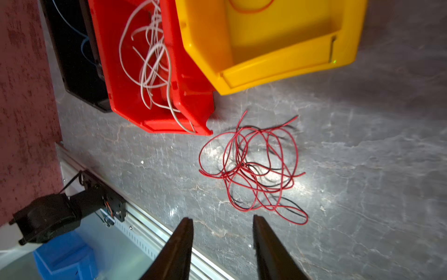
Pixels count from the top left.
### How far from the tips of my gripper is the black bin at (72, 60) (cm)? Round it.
About 34 centimeters straight-line.

